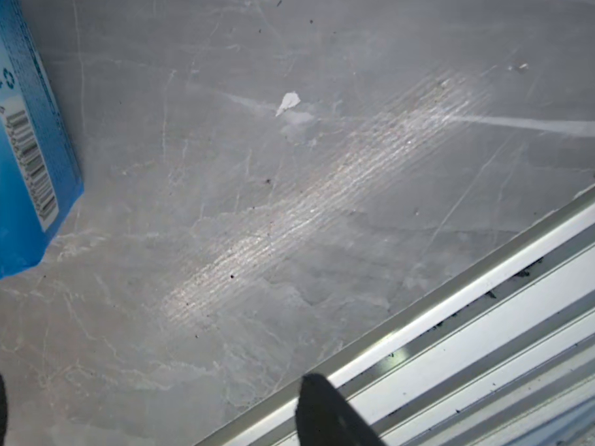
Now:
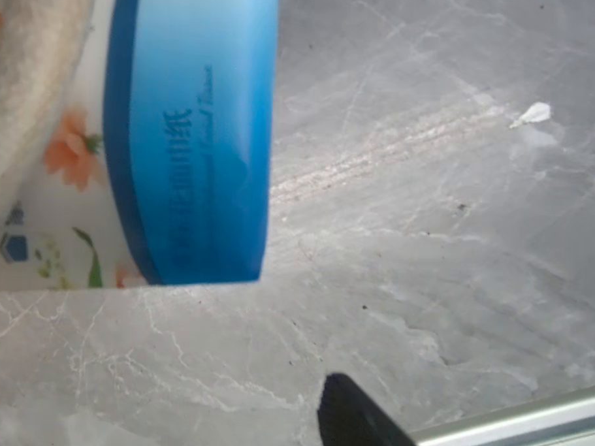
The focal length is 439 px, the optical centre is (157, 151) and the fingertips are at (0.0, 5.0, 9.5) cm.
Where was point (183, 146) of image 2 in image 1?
out of view
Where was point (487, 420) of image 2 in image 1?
[366, 344]
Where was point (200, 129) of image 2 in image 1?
out of view
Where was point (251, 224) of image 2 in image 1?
[16, 236]
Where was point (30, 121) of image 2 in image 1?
out of view
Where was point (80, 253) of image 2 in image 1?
out of view
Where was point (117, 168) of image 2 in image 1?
out of view
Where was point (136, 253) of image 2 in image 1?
out of view
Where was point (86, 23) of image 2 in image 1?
out of view
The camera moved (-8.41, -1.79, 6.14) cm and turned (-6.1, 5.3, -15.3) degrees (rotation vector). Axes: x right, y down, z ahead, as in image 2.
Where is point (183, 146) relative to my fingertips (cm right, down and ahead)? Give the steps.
In image 1: out of view, so can't triangulate
Estimated depth ≈ 8.2 cm
Right of the camera = (x - centre x) * depth / focal length = (183 - 157) * 8.2 / 439 = 0.5 cm
Down from the camera = (y - centre y) * depth / focal length = (146 - 151) * 8.2 / 439 = -0.1 cm
Offset = (right, down, depth) - fingertips = (0.5, -0.1, 8.2) - (0.0, 5.0, 9.5) = (0.5, -5.1, -1.3) cm
Between the fingers? no
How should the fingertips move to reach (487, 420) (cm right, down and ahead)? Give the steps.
In image 1: (366, 344)
Lens distortion: small
Corrected for the turn = (366, 344) rotated by (6.1, -5.3, 15.3) degrees = (264, 325)
Parallax in x = 264 - 487 = -223 px
Pixels from centre = 264 - 157 = 107 px
Depth = (focal length * move right - pixels from centre * move ahead) / parallax = (439 * (-8.41) - 107 * 6.14) / (-223) = (-3691.99 - 656.98) / (-223) = -4348.97 / (-223) = 19.5 cm
Right of the camera ≈ 14.7 cm
Down from the camera ≈ 11.2 cm
Offset = (right, down, depth) - fingertips = (14.7, 11.2, 19.5) - (0.0, 5.0, 9.5) = (14.7, 6.2, 10.0) cm
Between the fingers? no
